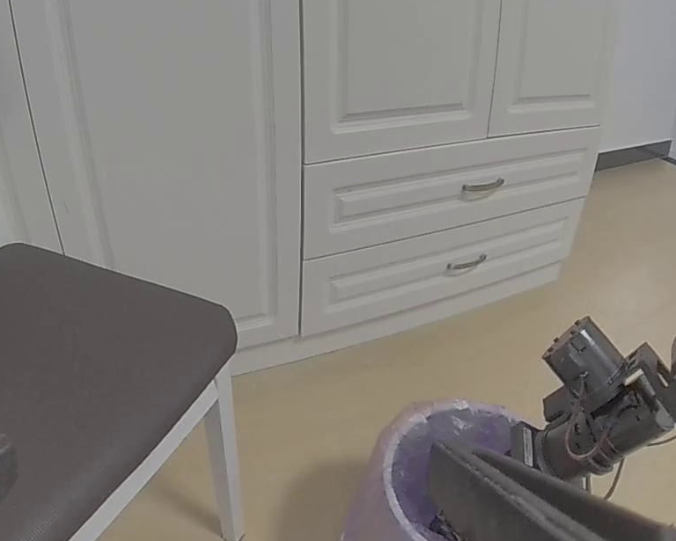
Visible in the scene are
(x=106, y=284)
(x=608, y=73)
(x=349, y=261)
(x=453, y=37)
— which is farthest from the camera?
(x=608, y=73)

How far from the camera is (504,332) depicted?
1105 millimetres

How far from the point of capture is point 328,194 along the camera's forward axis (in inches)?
30.77

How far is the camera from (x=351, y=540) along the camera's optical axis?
55.4 centimetres

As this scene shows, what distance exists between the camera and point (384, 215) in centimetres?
86.0

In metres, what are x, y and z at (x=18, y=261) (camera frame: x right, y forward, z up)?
(-0.375, 0.455, 0.004)

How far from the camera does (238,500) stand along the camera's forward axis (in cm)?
57.5

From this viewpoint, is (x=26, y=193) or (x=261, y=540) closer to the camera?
(x=26, y=193)

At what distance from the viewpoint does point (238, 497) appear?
575 millimetres

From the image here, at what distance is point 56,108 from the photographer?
50.4cm

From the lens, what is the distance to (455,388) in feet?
3.111

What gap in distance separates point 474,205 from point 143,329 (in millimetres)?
761

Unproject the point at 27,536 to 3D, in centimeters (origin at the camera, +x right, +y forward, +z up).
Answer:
(-17.6, 21.5, -17.0)

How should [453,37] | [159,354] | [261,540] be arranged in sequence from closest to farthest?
1. [159,354]
2. [261,540]
3. [453,37]

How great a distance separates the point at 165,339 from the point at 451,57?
2.199 feet

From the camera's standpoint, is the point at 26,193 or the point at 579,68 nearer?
the point at 26,193

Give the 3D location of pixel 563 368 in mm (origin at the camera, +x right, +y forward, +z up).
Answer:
(207, 410, -89)

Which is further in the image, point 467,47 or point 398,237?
point 398,237

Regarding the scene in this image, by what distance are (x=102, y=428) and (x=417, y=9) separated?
72.8 cm

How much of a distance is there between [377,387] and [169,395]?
2.147 feet

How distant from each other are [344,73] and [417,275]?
46.7 centimetres

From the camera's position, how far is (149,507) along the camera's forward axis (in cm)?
65.3

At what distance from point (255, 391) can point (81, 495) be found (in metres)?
0.652
